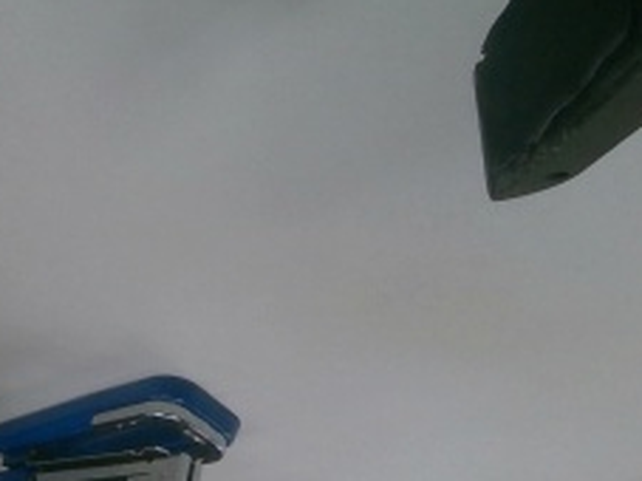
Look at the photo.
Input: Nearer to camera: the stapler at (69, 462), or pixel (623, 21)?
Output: Pretty sure it's pixel (623, 21).
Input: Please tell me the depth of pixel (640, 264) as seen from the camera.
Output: 20.6 centimetres, roughly.
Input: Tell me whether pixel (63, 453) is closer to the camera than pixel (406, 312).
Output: No.
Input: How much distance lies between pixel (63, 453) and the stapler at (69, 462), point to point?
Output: My estimate is 0.8 centimetres.
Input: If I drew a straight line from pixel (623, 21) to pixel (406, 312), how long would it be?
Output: Best guess: 17.5 centimetres.
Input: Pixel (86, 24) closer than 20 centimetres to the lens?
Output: Yes.
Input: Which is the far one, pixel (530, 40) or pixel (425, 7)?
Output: Pixel (425, 7), I'd say.
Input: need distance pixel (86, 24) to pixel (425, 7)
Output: About 8.4 centimetres.
